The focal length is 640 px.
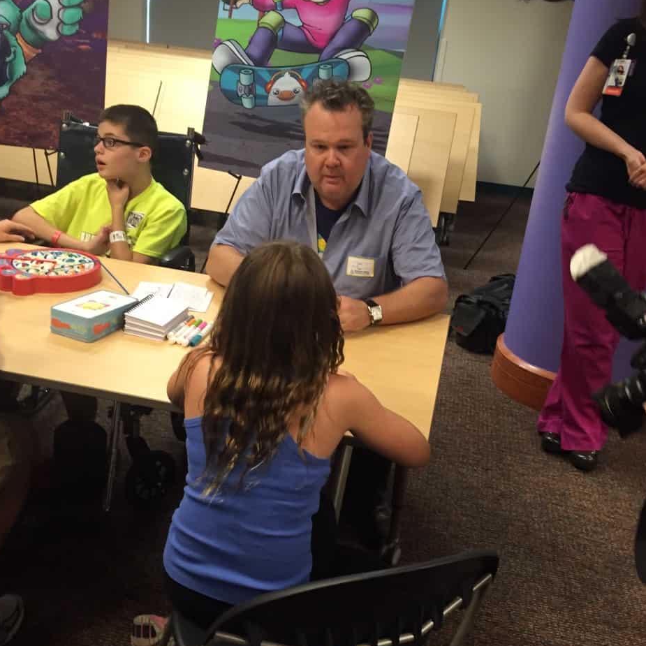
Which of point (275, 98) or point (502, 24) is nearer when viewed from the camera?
point (275, 98)

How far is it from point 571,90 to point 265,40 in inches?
53.3

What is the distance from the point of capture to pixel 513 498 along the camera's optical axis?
7.31 feet

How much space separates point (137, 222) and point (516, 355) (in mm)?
1686

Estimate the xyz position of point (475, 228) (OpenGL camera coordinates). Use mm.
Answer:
(1438, 893, -6009)

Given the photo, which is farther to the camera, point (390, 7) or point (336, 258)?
point (390, 7)

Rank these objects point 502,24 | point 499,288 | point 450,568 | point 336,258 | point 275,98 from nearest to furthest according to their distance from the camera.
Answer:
1. point 450,568
2. point 336,258
3. point 275,98
4. point 499,288
5. point 502,24

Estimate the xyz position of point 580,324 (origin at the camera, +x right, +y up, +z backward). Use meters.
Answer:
(0.91, 0.00, -2.26)

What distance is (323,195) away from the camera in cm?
186

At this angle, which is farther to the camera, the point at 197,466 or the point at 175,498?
the point at 175,498

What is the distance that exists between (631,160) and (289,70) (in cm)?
156

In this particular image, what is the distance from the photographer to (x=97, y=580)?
172cm

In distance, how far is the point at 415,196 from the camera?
1869 millimetres

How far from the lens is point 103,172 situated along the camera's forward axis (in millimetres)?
2312

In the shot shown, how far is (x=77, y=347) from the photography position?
1.43m

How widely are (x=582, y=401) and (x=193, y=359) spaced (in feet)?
5.82

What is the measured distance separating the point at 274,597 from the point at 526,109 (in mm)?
7263

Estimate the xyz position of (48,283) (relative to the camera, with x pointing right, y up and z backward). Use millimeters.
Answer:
(-717, 102, -1662)

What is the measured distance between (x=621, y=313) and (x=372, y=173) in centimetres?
108

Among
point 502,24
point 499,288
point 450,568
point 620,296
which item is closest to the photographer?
point 450,568

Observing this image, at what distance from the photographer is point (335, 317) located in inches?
40.2

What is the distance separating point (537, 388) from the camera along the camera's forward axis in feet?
9.05

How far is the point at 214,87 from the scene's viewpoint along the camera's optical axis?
119 inches
